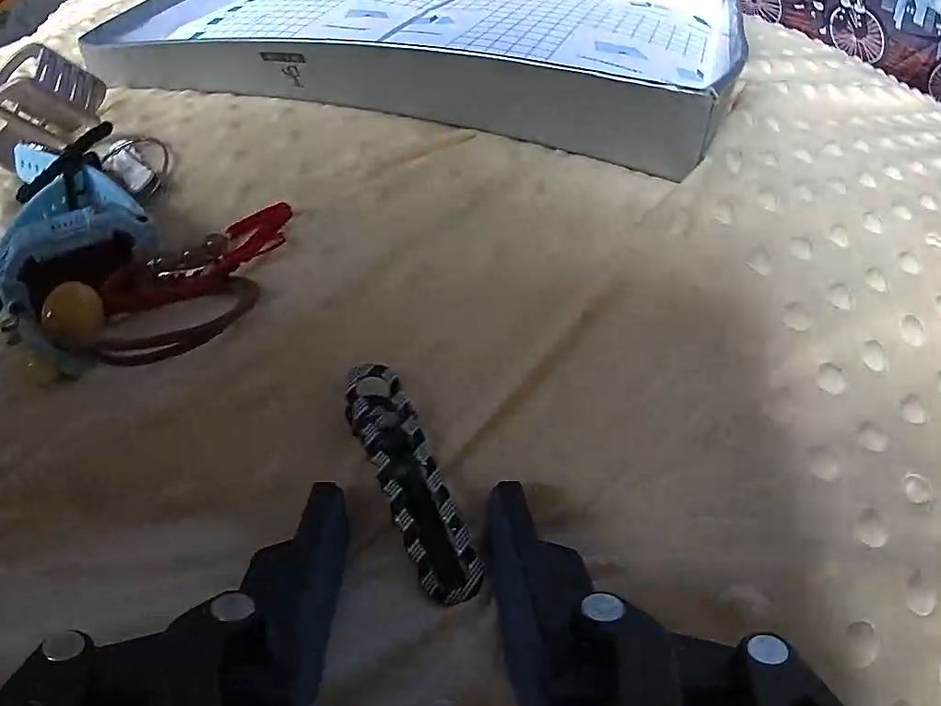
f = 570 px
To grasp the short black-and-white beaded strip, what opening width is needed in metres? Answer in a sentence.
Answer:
The short black-and-white beaded strip has a width of 0.012 m.
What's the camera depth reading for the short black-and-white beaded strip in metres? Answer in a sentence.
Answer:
Relative to the camera, the short black-and-white beaded strip sits at a depth of 0.119 m.
